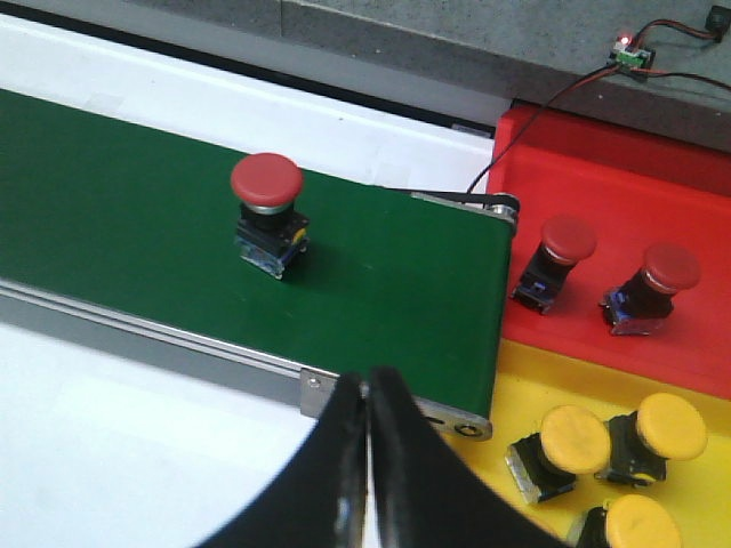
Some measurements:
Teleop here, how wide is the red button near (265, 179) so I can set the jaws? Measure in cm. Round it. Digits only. 4
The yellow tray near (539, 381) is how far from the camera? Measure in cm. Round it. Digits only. 40
